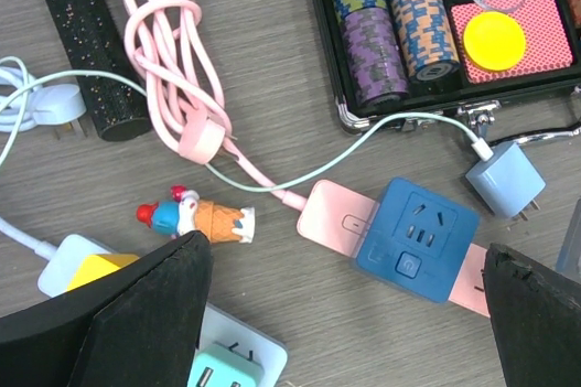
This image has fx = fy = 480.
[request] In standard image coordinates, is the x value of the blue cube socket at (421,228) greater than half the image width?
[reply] Yes.
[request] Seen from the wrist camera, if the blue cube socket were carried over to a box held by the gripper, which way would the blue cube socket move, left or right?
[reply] Left.
